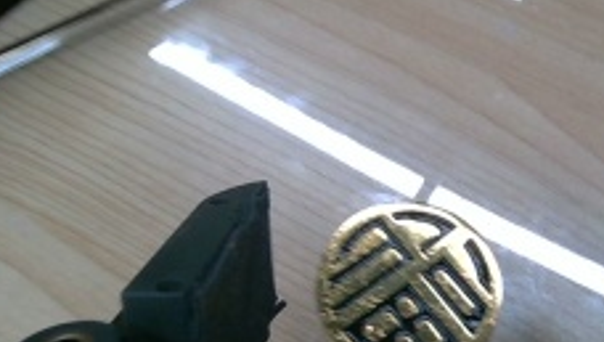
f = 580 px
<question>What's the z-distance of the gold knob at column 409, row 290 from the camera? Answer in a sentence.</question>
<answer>The depth of the gold knob at column 409, row 290 is 10.4 centimetres.</answer>
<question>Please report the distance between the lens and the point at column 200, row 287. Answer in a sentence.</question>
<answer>From the lens, the point at column 200, row 287 is about 6.8 centimetres away.</answer>
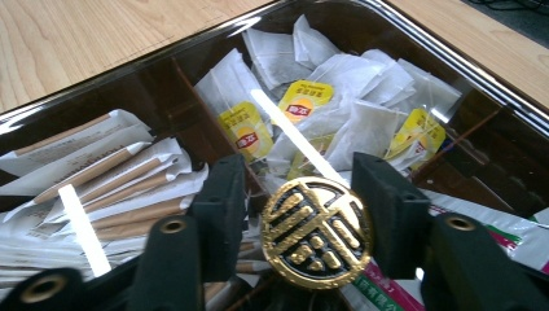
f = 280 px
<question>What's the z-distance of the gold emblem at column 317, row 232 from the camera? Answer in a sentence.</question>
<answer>The depth of the gold emblem at column 317, row 232 is 7.3 centimetres.</answer>
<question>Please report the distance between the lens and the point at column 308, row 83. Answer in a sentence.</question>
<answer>From the lens, the point at column 308, row 83 is about 15.8 centimetres away.</answer>
